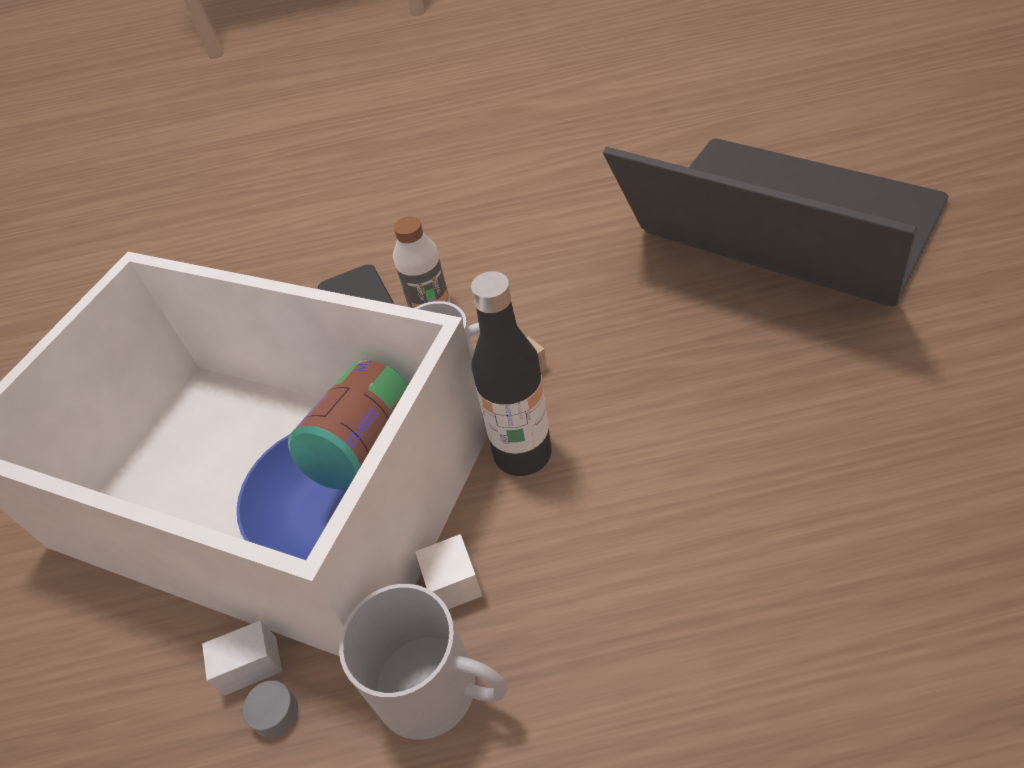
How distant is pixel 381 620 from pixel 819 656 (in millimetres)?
354

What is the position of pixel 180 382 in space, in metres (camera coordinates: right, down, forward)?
(-0.380, -0.002, 0.899)

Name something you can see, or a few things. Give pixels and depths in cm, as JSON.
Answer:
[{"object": "block", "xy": [241, 658], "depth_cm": 64.9}, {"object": "cube", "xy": [449, 572], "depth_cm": 67.1}]

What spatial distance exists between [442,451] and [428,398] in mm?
72

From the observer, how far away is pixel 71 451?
2.552ft

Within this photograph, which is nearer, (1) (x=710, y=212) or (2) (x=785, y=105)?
(1) (x=710, y=212)

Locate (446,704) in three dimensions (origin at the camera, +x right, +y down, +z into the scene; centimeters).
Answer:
(-5.0, 24.4, 59.5)

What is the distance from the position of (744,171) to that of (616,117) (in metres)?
0.233

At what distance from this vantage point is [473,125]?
1190 mm

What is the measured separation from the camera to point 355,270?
3.261 feet

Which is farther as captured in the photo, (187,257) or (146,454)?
(187,257)

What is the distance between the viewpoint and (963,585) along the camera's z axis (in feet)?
2.143

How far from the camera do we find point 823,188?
0.980m

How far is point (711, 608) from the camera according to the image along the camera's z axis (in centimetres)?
66.7

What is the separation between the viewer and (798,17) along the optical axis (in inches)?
50.31

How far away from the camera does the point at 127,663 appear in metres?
0.699

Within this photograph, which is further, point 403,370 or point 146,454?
point 146,454

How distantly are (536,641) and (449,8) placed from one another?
1.214m
